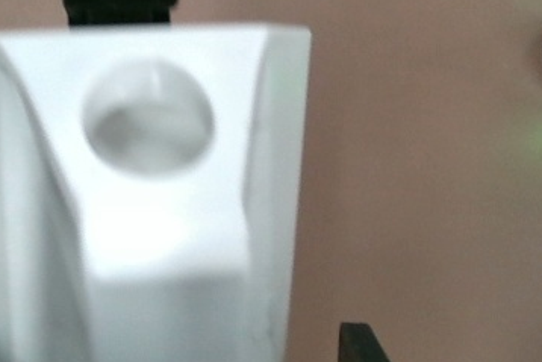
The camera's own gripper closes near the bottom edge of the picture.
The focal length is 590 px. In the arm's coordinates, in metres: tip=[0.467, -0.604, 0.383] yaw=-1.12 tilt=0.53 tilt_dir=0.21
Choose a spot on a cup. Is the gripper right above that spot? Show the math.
Cup: at (130, 267)
Spot straight below the gripper: (166, 357)
Gap right in the picture ≈ -0.011 m
Gap up in the picture ≈ 0.010 m
Picture right, in the arm's axes = (cos(yaw), sin(yaw)) = (cos(-1.12), sin(-1.12)) = (0.436, -0.900)
Picture up, in the arm's axes = (-sin(yaw), cos(yaw)) = (0.900, 0.436)
Move = gap right · picture right + gap up · picture up = -0.011 · (0.436, -0.900) + 0.010 · (0.900, 0.436) = (0.004, 0.014) m
New position = tip + move = (0.467, -0.604) + (0.004, 0.014) = (0.471, -0.590) m
Length of the move = √(0.004² + 0.014²) = 0.015 m
Lined up (within 0.02 m)? 0.015 < 0.02, so yes
